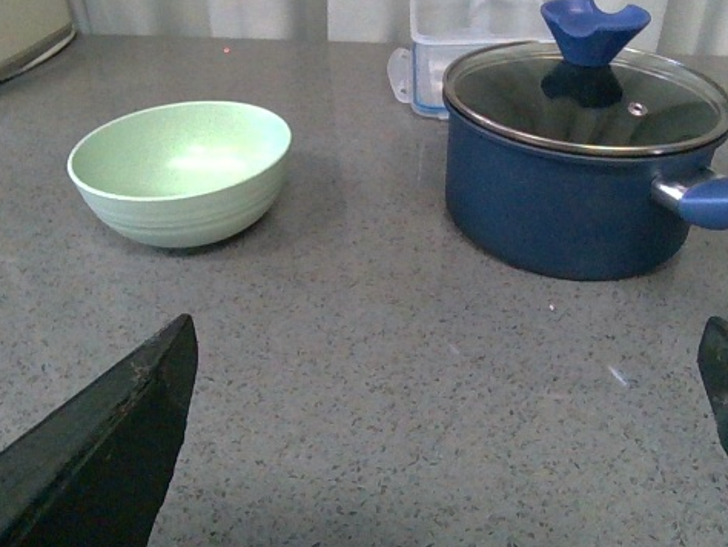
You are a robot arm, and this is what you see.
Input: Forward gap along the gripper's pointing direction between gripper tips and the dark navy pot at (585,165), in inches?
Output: ~8.1in
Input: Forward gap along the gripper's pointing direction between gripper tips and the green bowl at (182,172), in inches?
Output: ~12.4in
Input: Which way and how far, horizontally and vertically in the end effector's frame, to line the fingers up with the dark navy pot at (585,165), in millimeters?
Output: 95mm to the right and 76mm down
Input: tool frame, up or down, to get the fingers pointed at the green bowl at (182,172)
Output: down
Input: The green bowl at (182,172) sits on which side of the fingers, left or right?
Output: left
